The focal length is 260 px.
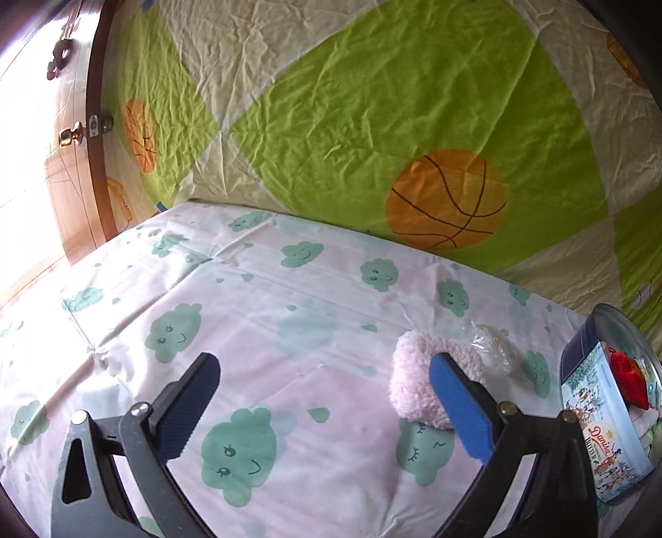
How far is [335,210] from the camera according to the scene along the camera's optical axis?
0.332 metres

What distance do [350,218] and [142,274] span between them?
27.5cm

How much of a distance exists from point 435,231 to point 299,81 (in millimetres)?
252

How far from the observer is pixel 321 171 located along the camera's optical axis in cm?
29.5

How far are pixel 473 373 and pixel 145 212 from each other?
0.714 meters

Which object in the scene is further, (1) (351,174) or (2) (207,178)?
(2) (207,178)

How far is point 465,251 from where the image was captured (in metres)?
0.303

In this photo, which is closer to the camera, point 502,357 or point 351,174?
point 502,357

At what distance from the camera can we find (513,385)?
6.54 inches

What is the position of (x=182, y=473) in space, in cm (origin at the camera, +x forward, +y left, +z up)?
(9.9, 8.2, -11.1)

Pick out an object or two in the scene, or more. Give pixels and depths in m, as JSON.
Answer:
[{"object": "cloud-print sheet", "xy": [290, 339], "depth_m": 0.197}]

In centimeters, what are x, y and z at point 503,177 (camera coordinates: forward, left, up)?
(21.2, -20.1, 11.8)

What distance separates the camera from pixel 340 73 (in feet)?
0.686

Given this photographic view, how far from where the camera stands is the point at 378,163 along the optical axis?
0.263 meters

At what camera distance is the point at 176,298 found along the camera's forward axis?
8.56 inches

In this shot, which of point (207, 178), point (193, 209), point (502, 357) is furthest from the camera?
point (193, 209)

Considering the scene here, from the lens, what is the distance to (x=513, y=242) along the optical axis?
0.860 ft

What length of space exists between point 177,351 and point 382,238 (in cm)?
28.5
